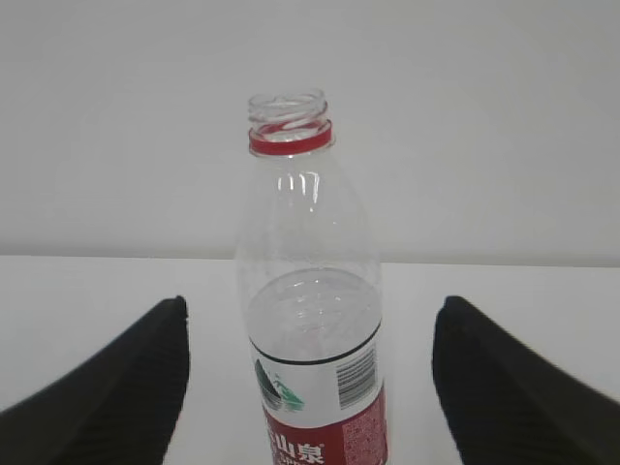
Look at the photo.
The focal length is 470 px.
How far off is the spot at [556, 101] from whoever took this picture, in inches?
Approx. 14.8 in.
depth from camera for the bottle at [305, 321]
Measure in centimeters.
Approx. 19.2 cm.
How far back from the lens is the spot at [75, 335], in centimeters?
Approx. 40.4 cm.
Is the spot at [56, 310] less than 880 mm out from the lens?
Yep.
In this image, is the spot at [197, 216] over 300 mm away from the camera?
Yep.
